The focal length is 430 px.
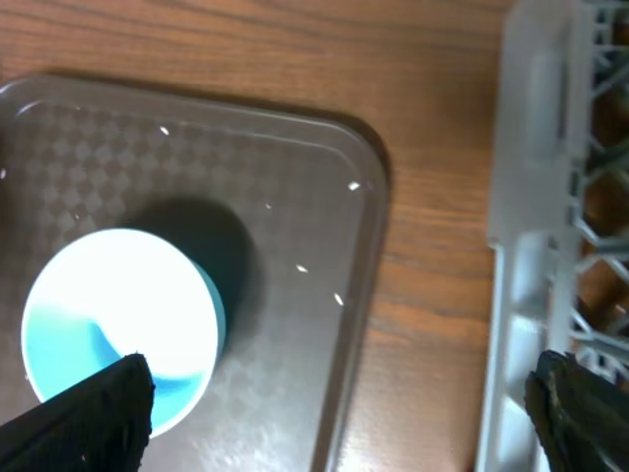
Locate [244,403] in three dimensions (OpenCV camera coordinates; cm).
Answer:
(-4.5, 10.9, 28.1)

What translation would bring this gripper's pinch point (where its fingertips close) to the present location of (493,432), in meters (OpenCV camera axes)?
(0.087, 0.066, 0.118)

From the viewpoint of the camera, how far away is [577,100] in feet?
0.546

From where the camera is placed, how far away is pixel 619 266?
0.236 m

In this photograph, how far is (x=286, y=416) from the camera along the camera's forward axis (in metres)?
0.276

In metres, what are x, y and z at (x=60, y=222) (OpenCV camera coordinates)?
(-0.180, -0.010, 0.309)

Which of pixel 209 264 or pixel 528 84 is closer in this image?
pixel 528 84

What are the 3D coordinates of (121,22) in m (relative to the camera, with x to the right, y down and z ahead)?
(-0.141, -0.156, 0.316)

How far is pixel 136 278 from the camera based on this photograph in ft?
0.948

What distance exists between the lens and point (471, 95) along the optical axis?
27.3 centimetres

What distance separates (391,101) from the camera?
0.281m

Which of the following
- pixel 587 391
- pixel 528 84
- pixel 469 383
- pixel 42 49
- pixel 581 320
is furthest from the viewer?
pixel 42 49

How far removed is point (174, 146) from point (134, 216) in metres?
0.057

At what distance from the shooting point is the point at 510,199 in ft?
0.741

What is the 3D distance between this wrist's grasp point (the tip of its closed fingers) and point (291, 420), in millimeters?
200

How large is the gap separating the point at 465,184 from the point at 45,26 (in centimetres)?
32.9

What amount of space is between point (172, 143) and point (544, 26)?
0.776 ft

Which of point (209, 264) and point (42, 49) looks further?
point (42, 49)

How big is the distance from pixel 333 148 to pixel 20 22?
0.262 m

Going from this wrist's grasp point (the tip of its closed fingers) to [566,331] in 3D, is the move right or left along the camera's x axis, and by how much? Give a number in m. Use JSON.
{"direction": "right", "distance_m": 0.095}

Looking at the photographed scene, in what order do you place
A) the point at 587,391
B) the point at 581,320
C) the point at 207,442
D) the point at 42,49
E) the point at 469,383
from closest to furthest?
the point at 587,391 < the point at 581,320 < the point at 469,383 < the point at 207,442 < the point at 42,49

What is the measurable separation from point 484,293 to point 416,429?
0.315 feet

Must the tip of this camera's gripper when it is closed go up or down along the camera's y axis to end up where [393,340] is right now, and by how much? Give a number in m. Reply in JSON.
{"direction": "down", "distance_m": 0.032}

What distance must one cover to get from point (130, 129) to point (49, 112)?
0.066 m

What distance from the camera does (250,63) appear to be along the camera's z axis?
29.8cm

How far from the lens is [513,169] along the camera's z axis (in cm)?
22.9
